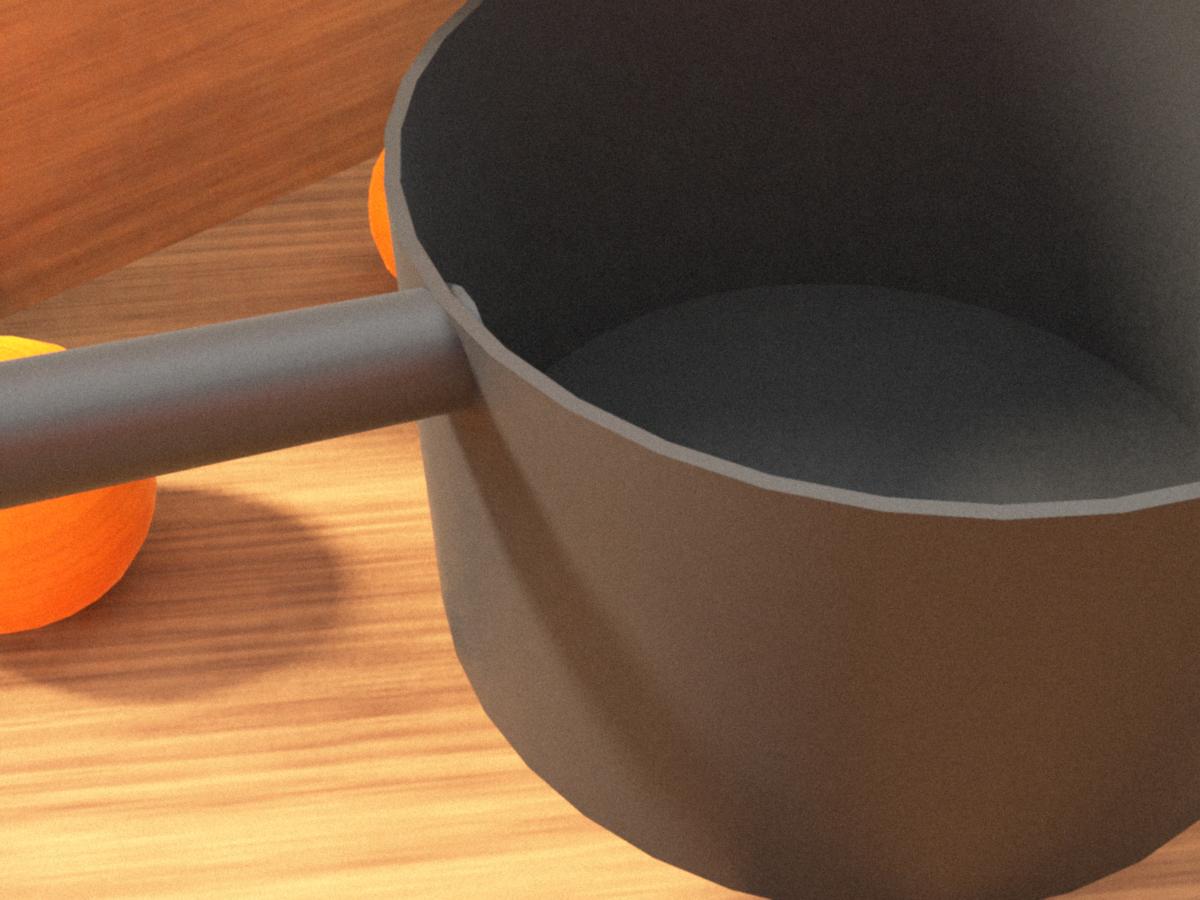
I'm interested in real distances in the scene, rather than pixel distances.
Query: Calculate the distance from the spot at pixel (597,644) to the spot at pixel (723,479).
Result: 0.059 metres.
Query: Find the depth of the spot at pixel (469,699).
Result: 0.367 metres.
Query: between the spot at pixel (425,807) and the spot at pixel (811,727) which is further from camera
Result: The spot at pixel (425,807).
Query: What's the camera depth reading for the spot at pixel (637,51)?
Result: 0.399 metres.
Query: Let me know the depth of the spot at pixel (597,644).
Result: 0.301 metres.
